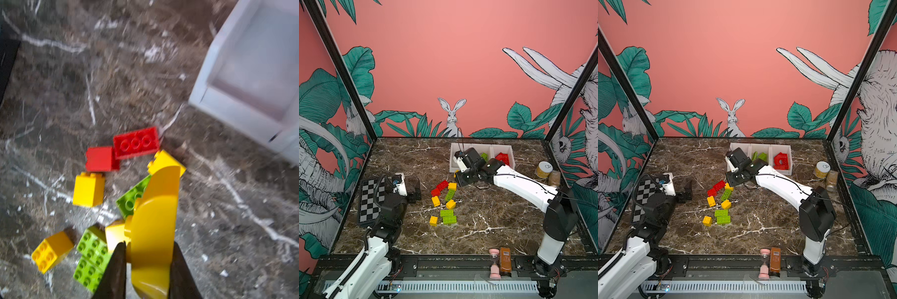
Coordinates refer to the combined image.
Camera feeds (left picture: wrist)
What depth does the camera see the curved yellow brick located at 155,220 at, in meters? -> Approx. 0.073 m.
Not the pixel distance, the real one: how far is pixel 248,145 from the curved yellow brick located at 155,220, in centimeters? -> Approx. 20.5 cm.
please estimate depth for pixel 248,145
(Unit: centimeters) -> Approx. 22.9 cm.
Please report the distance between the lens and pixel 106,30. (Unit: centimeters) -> Approx. 29.3 cm.
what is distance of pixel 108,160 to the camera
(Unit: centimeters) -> Approx. 23.4 cm.
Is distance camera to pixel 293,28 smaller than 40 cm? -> Yes.
